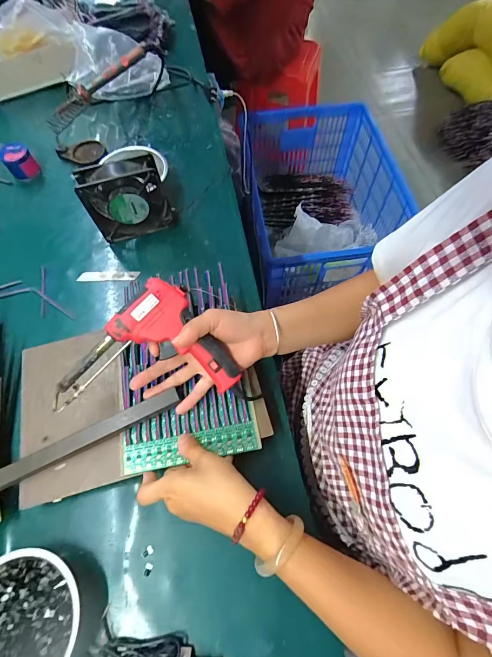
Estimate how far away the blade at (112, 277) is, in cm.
55.7
